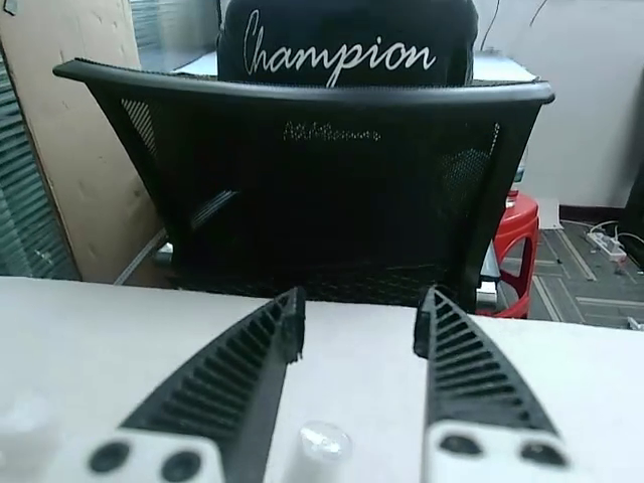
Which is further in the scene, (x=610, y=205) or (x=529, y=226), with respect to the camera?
(x=610, y=205)

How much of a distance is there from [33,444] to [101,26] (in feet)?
3.54

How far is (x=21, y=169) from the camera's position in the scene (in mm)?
973

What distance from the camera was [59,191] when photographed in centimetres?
106.6

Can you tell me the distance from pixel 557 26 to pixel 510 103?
1.65 metres

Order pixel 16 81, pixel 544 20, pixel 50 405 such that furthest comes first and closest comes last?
pixel 544 20
pixel 16 81
pixel 50 405

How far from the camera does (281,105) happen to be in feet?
1.39

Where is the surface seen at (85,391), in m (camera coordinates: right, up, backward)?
(-0.176, -0.118, -0.348)

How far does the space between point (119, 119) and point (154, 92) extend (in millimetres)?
80

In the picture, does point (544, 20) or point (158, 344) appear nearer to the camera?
point (158, 344)

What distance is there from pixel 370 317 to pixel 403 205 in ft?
0.52

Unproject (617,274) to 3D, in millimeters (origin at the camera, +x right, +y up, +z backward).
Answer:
(1134, -141, -1727)

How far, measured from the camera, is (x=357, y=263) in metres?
0.59

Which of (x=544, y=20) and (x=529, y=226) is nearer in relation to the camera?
(x=529, y=226)

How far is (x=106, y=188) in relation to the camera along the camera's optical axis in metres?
1.22

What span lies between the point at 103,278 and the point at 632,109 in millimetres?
2003

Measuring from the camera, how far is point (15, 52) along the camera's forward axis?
895 mm

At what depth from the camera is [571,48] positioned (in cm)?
173.8

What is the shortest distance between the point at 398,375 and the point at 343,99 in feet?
0.80

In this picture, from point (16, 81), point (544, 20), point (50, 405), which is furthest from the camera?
point (544, 20)

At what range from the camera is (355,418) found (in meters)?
0.33

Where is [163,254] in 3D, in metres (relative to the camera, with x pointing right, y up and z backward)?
(-0.247, -0.028, -0.738)

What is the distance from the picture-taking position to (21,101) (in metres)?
0.93
